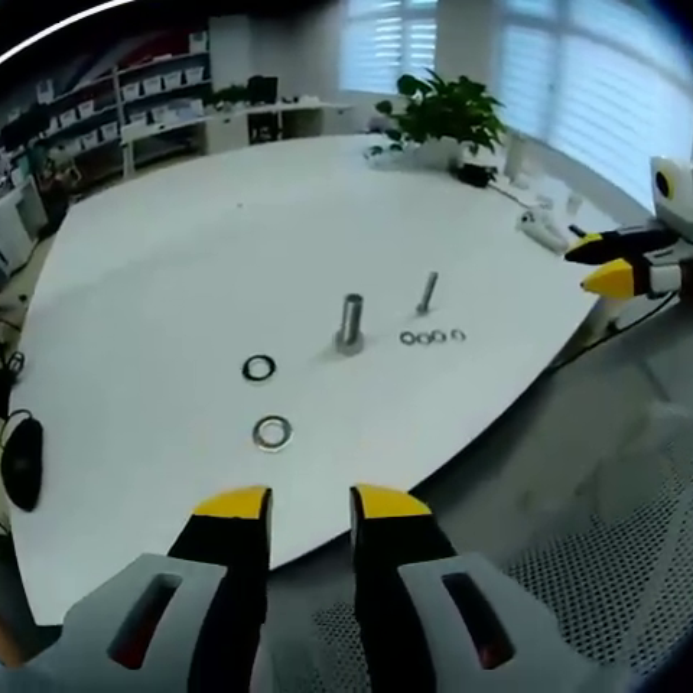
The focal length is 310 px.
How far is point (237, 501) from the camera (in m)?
0.092
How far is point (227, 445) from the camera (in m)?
0.264
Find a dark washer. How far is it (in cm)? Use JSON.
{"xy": [259, 368], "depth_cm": 31.7}
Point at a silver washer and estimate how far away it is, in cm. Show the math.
Pixel: (272, 430)
Opposite edges: (258, 446), (286, 418)
Apparent size = √((286 − 258)² + (446 − 418)²) = 40 px
True size ≈ 3.6 cm
Distance from the camera = focal length × true size / apparent size = 310 × 3.6 / 40 = 27.9 cm
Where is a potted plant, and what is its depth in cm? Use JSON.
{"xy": [446, 109], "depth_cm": 59.7}
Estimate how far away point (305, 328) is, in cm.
35.3
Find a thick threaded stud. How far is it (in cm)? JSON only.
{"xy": [350, 322], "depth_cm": 30.0}
